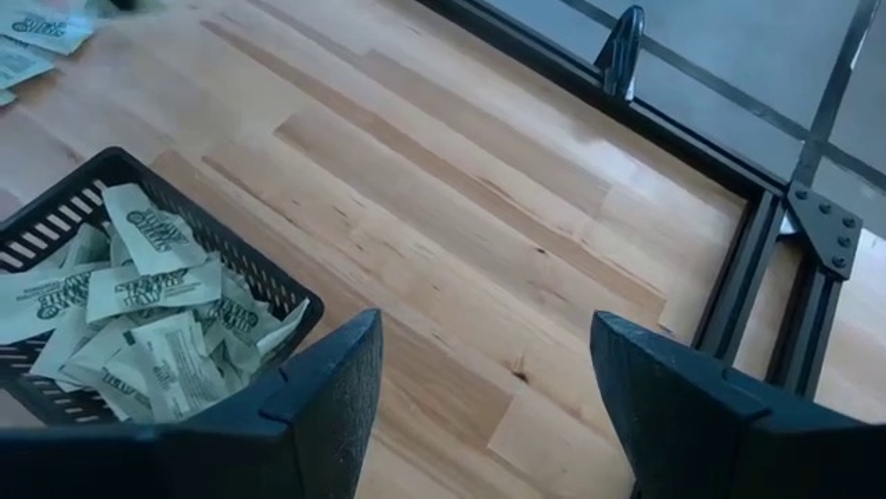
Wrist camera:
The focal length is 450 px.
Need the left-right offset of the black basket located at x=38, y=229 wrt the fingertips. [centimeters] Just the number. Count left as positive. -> 23.1
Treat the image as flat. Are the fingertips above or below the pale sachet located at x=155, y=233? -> below
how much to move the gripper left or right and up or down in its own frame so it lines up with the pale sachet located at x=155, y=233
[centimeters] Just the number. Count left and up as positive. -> 17.6, -2.2
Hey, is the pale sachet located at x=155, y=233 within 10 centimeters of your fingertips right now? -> no
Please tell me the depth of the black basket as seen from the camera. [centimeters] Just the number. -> 23.6
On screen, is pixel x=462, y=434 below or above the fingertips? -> below
